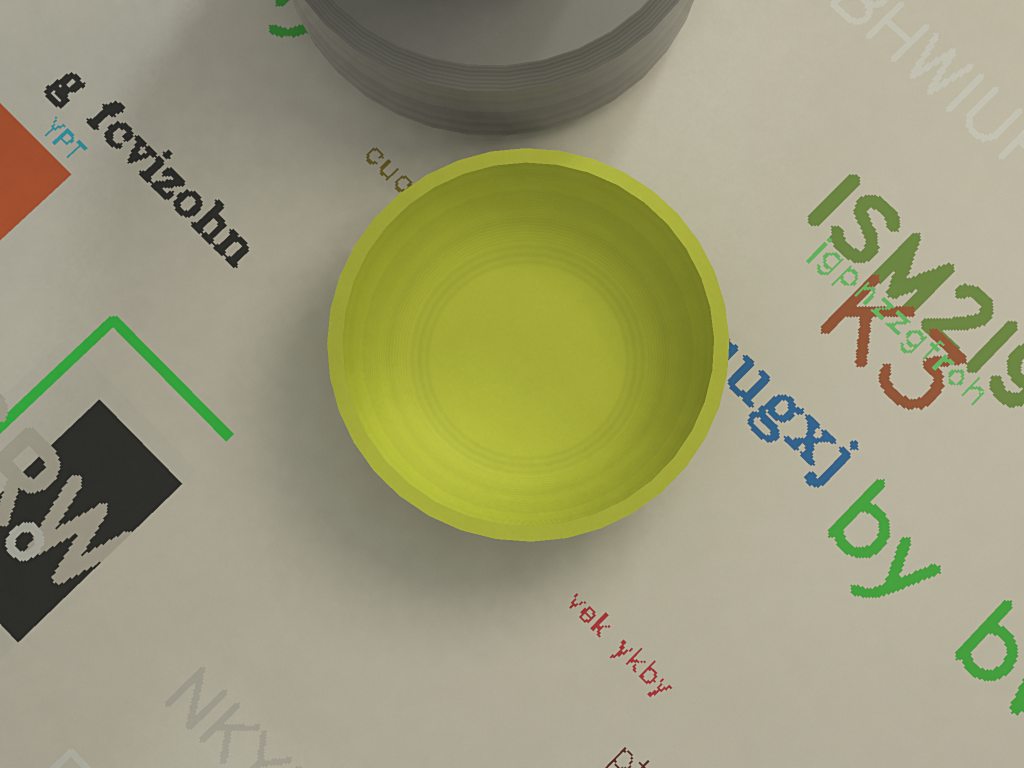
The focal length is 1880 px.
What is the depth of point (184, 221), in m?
0.40
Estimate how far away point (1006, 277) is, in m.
0.40
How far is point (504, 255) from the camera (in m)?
0.39
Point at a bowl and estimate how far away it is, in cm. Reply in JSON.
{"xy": [528, 344], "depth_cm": 38.9}
